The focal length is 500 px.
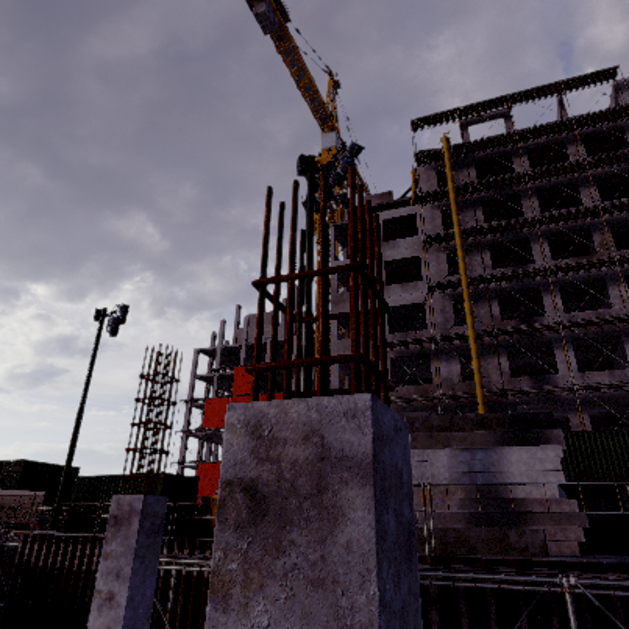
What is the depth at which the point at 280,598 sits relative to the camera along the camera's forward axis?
1725 millimetres

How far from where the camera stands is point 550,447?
1302cm

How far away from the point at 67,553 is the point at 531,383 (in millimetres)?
27408

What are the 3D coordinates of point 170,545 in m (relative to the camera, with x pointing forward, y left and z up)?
(21.15, 5.79, -9.20)

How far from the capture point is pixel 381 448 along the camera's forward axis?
187 cm

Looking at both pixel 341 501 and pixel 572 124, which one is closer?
pixel 341 501

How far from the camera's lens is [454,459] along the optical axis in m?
13.7

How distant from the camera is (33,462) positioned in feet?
145

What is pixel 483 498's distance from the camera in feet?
43.6

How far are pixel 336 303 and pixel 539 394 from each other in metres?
16.0

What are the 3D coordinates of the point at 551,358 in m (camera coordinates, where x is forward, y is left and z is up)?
(38.25, -17.81, -3.15)

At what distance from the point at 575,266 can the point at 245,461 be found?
3626cm

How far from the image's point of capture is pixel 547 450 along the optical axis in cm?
1303

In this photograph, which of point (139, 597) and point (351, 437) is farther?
point (139, 597)

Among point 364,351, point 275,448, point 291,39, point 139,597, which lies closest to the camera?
point 275,448

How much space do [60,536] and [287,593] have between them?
2592cm

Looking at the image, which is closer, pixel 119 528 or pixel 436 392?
pixel 119 528

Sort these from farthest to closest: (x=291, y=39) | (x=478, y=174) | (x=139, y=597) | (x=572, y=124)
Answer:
(x=291, y=39) > (x=478, y=174) > (x=572, y=124) > (x=139, y=597)

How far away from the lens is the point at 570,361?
32597 mm

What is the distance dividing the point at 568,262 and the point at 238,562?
124ft

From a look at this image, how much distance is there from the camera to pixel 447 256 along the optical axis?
40341mm

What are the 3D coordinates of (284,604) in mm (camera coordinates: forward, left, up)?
(1714, 96, -924)

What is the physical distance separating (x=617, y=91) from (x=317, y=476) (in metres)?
47.1
